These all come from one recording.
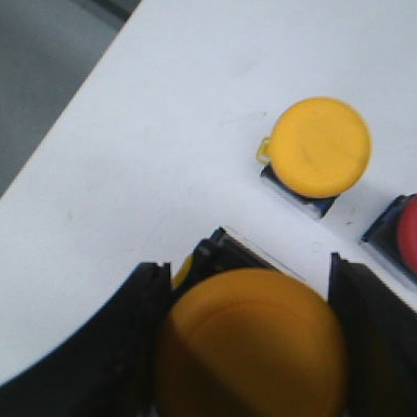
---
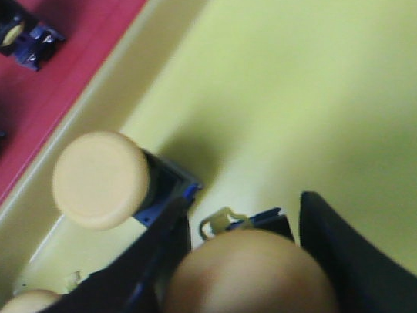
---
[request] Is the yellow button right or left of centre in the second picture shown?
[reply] left
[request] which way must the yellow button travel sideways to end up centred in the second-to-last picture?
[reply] left
